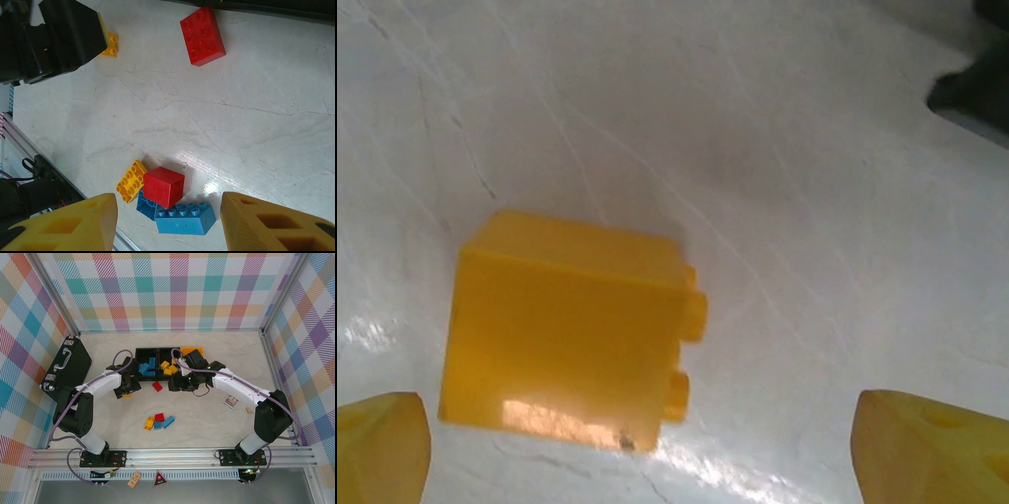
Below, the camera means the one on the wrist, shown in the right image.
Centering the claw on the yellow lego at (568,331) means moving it 12mm to the left and 11mm up.
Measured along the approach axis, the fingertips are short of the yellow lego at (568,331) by 10mm.
